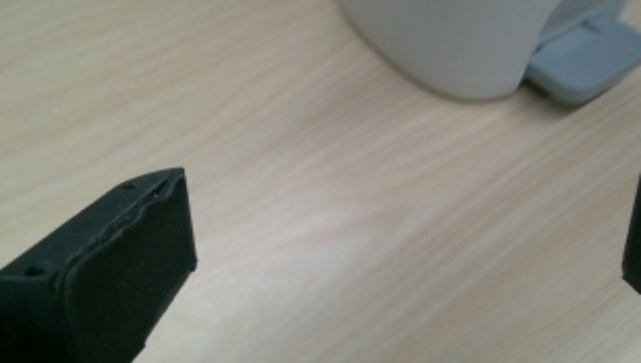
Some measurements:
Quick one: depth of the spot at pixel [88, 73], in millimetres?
323 millimetres
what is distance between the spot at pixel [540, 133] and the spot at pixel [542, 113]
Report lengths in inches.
0.6 inches
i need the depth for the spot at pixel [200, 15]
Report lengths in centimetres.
34.6 centimetres
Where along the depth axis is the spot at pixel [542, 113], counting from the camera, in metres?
0.256 metres
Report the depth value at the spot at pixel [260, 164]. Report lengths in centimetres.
26.1 centimetres
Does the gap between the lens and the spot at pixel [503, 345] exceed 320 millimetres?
no
